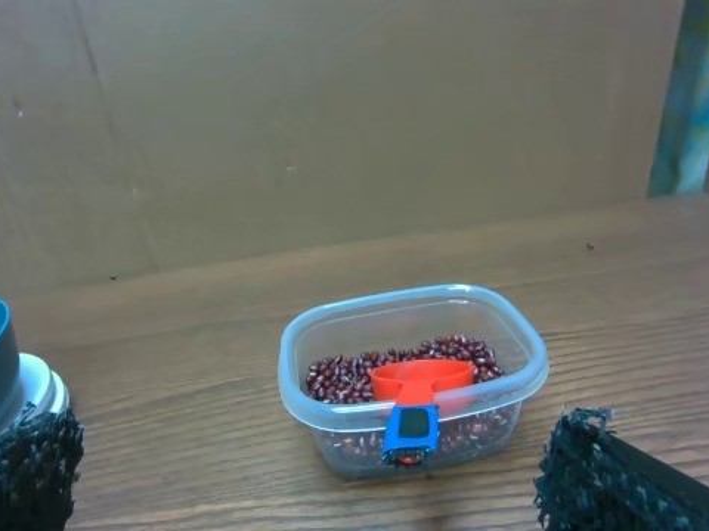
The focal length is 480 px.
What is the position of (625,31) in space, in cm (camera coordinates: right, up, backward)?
(30.9, 26.8, -56.8)

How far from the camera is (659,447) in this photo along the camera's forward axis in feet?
1.014

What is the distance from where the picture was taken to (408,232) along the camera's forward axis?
64.1 cm

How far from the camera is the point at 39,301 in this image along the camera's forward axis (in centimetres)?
57.3

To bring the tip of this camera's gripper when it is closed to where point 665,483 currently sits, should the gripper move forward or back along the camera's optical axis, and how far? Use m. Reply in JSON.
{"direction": "back", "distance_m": 0.025}

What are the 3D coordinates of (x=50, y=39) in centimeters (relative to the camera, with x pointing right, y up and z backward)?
(-32.4, 24.3, -48.4)

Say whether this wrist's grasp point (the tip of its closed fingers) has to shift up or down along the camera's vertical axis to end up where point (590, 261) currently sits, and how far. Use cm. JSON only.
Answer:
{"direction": "up", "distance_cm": 3.8}

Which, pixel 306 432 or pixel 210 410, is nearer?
pixel 306 432

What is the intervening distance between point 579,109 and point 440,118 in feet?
0.565

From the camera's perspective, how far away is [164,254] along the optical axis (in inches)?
23.97

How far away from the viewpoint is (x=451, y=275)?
1.738 feet

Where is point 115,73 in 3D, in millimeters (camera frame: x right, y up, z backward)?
(-263, 213, -507)

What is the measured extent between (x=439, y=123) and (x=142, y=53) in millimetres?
347

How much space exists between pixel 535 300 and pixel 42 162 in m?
0.566

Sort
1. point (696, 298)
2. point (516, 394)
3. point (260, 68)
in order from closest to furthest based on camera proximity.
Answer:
point (516, 394)
point (696, 298)
point (260, 68)

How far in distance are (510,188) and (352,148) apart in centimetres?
21.4

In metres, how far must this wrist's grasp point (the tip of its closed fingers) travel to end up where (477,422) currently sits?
0.214

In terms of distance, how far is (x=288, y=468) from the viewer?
1.034 ft

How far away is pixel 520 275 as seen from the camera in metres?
0.515

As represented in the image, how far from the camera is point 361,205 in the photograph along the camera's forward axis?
615 mm

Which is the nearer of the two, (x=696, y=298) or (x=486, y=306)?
(x=486, y=306)

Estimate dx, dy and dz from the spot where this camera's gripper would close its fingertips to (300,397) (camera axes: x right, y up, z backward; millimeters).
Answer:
(-23, -40, -173)

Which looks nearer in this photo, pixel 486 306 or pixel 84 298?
pixel 486 306

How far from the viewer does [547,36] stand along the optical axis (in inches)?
21.95

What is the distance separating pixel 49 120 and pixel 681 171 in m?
0.789

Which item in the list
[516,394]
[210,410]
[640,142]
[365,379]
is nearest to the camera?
[516,394]

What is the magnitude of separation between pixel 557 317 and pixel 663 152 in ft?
1.156
